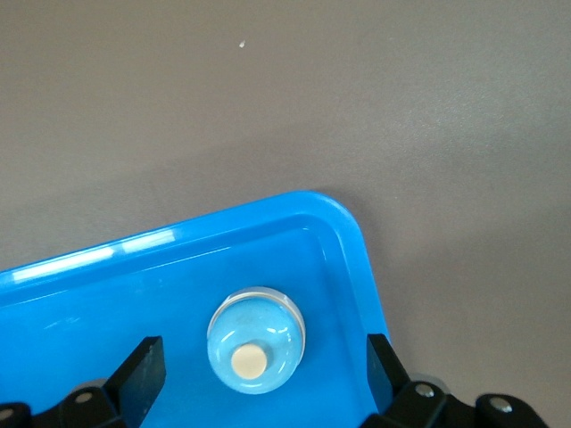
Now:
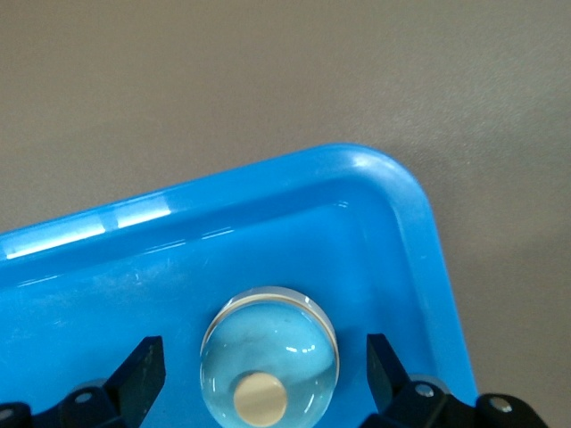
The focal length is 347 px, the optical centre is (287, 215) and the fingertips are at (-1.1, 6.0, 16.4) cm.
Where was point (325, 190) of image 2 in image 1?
[292, 221]
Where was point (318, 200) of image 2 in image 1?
[289, 226]
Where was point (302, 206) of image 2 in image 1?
[277, 230]
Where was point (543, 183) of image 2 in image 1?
[447, 211]
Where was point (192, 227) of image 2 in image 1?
[196, 247]
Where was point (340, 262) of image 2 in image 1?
[305, 268]
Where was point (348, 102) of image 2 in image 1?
[311, 154]
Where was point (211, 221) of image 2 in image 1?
[213, 243]
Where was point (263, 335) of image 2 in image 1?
[250, 320]
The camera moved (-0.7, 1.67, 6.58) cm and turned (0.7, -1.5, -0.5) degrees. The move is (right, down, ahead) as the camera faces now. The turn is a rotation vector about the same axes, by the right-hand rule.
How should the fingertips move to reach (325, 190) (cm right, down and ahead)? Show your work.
Same point in image 1: (292, 221)
Lens distortion: small
With the camera's turn undone = (292, 221) rotated by (-0.7, 1.5, 0.5) degrees = (301, 225)
Shift in y = 225 - 190 = 35 px
Pixels from centre = 225 - 215 = 10 px
Depth = (focal length · move down - pixels from centre · move ahead) / shift = (347 · 1.67 - 10 · 6.58) / 35 = (579.49 - 65.8) / 35 = 513.69 / 35 = 14.7 cm
Right of the camera = (x - centre x) · depth / focal length = (325 - 287) · 14.7 / 347 = 1.6 cm
Down from the camera = (y - centre y) · depth / focal length = (190 - 215) · 14.7 / 347 = -1.1 cm
Offset = (right, down, depth) - fingertips = (1.6, -1.1, 14.7) - (-1.1, 6.0, 16.4) = (2.7, -7.1, -1.7) cm
Between the fingers? no
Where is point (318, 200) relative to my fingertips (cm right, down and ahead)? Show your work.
Same point in image 1: (289, 226)
Lens distortion: small
With the camera's turn undone = (289, 226) rotated by (-0.7, 1.5, 0.5) degrees = (298, 230)
Shift in y = 230 - 200 = 30 px
Pixels from centre = 230 - 215 = 15 px
Depth = (focal length · move down - pixels from centre · move ahead) / shift = (347 · 1.67 - 15 · 6.58) / 30 = (579.49 - 98.7) / 30 = 480.79 / 30 = 16.0 cm
Right of the camera = (x - centre x) · depth / focal length = (318 - 287) · 16.0 / 347 = 1.4 cm
Down from the camera = (y - centre y) · depth / focal length = (200 - 215) · 16.0 / 347 = -0.7 cm
Offset = (right, down, depth) - fingertips = (1.4, -0.7, 16.0) - (-1.1, 6.0, 16.4) = (2.5, -6.7, -0.4) cm
Between the fingers? no
